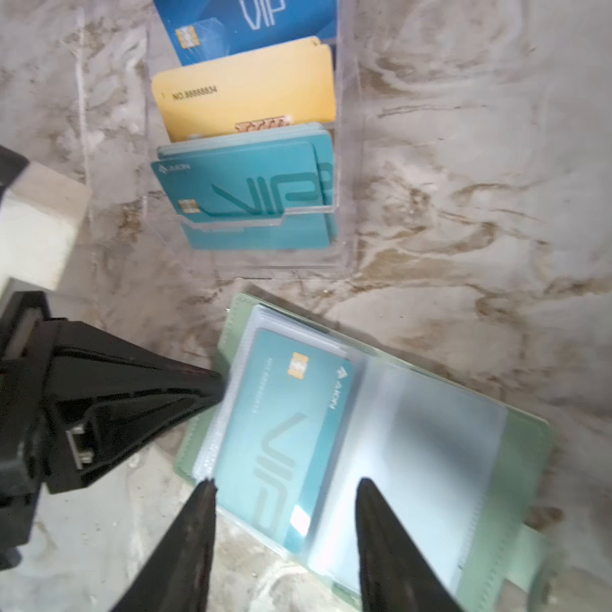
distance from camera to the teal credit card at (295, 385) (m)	0.171
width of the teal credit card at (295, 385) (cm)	5.5
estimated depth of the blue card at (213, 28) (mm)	169
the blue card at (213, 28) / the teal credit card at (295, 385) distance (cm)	17.0
